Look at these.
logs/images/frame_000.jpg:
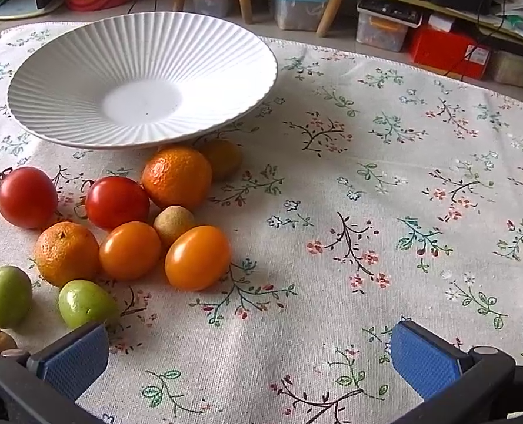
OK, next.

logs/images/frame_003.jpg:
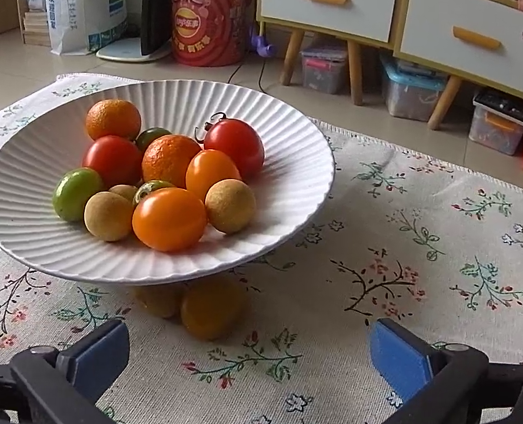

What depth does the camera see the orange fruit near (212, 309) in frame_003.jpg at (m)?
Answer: 0.190
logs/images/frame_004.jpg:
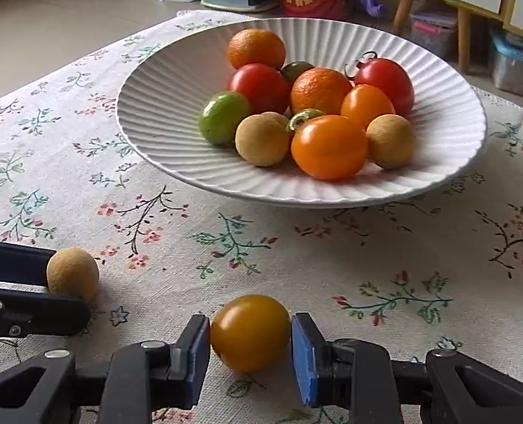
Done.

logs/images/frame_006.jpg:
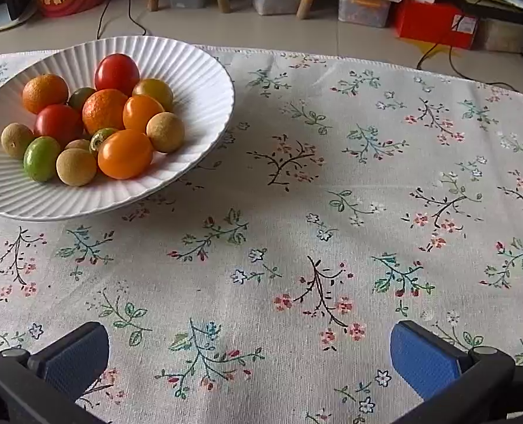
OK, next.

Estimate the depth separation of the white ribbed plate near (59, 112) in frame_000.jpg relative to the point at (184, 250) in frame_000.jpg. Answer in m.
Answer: 0.074
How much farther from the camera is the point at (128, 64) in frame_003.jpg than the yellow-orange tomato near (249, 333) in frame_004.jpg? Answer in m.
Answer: 1.201
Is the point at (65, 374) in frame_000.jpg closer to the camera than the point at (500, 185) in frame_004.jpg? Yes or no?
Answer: yes
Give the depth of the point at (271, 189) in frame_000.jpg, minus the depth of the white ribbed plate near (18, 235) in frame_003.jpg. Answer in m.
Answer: 0.094
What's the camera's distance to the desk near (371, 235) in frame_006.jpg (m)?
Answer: 0.275
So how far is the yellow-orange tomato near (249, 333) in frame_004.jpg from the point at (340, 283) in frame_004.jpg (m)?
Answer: 0.065
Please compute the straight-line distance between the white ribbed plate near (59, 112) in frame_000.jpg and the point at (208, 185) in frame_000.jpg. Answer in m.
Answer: 0.136
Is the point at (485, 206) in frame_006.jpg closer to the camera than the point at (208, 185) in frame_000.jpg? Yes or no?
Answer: no
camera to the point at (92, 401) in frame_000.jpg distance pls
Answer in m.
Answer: 0.183
